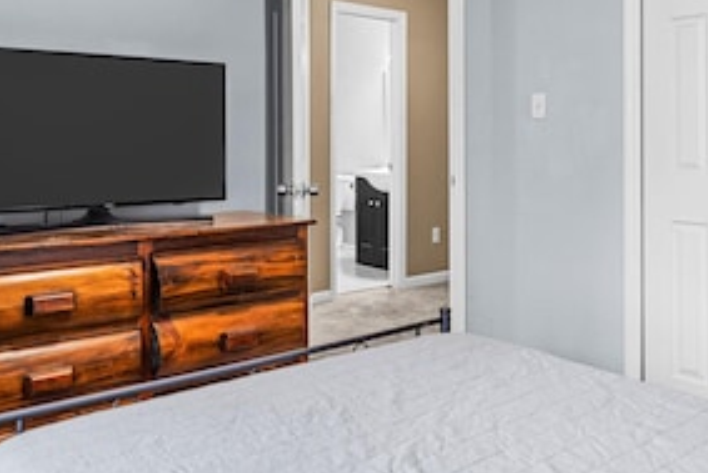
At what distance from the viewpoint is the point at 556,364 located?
1916 mm

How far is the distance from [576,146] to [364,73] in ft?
12.3

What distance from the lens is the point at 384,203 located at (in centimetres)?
617

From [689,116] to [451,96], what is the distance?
116 cm

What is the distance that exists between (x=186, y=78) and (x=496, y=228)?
5.98 feet

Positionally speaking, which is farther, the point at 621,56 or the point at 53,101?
the point at 621,56

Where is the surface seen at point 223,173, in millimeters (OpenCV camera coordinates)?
(-508, -250, 2976)

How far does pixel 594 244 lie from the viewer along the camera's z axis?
3.54 m

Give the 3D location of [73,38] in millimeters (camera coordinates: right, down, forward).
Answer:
(-1057, -747, 2797)

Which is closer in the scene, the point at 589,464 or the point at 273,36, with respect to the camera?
the point at 589,464

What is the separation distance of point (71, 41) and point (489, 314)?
2376 mm

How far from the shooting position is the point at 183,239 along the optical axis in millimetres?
2555

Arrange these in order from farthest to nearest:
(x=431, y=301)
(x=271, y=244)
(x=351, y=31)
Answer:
(x=351, y=31), (x=431, y=301), (x=271, y=244)

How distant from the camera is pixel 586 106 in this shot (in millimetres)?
3493

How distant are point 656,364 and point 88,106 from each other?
8.28 ft

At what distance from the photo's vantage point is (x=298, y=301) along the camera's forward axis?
288 centimetres

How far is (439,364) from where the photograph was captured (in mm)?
1873

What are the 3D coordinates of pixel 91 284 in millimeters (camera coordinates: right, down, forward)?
(-806, 139, 2357)

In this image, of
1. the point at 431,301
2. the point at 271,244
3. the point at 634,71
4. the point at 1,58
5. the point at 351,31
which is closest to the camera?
the point at 1,58

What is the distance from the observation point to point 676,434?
59.0 inches

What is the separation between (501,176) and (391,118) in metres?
2.07

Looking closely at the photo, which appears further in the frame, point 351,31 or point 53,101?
point 351,31

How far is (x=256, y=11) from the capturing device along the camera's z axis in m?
3.35
